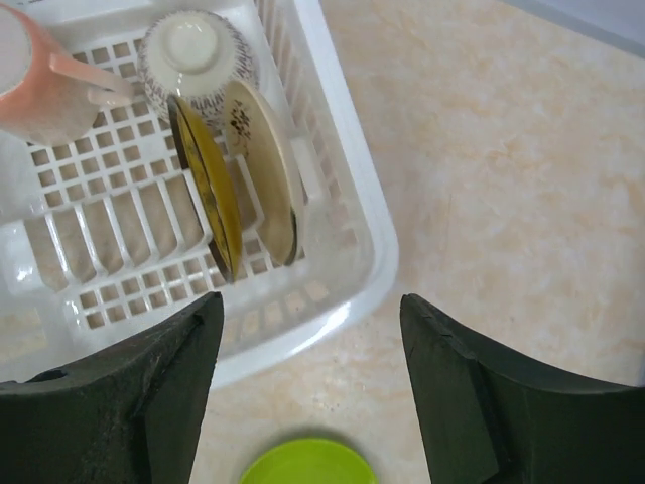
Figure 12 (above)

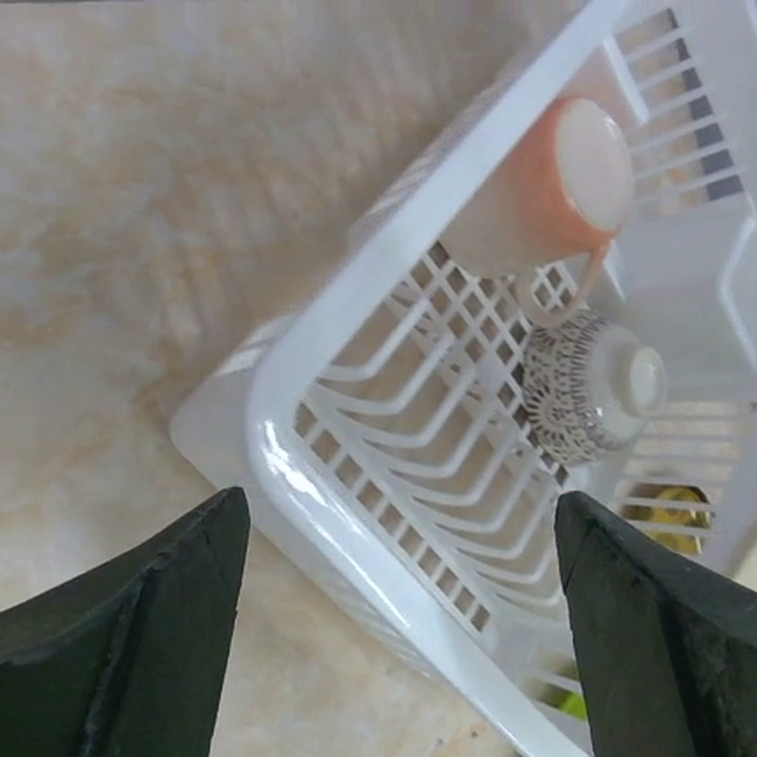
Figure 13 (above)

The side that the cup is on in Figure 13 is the right.
